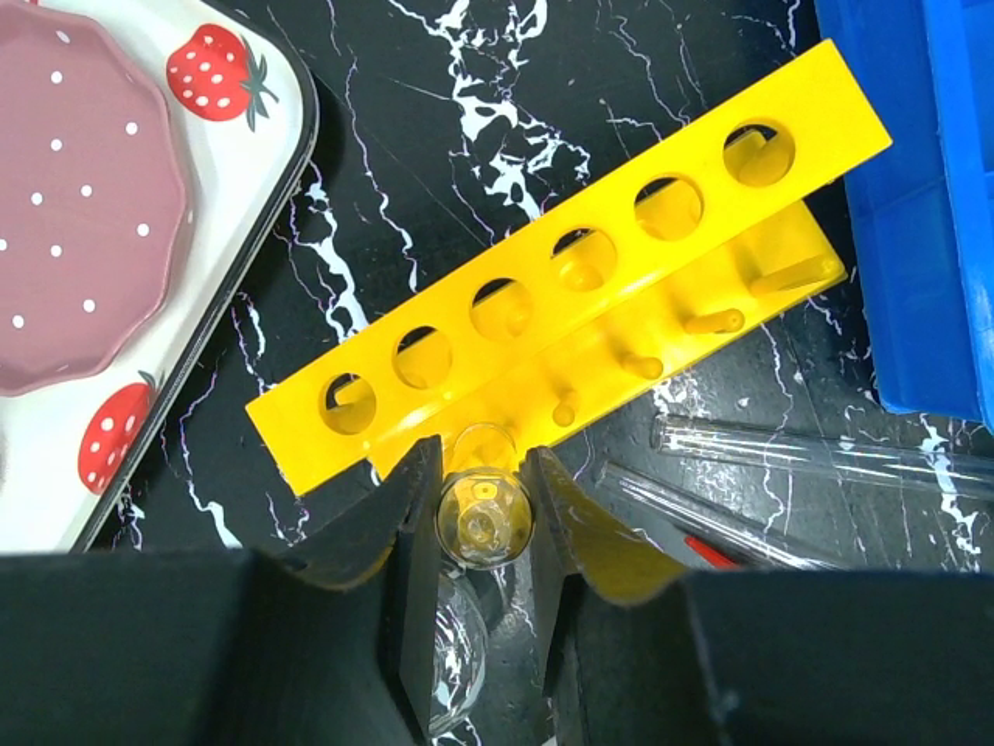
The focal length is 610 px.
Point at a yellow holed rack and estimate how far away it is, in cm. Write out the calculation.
Location: (695, 241)
Endpoints: (293, 491), (884, 129)
Span in the image = √((884 - 293)² + (491 - 129)²) = 693 px
Physical span ≈ 22.6 cm
Distance = focal length · physical span / span in the image = 610 · 22.6 / 693 = 19.9 cm
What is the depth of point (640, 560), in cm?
7.8
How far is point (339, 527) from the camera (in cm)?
9.0
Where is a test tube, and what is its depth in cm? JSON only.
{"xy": [965, 474], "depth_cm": 26.6}
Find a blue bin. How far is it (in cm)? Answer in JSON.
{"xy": [920, 55], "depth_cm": 19.7}
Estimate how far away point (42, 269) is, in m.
0.32
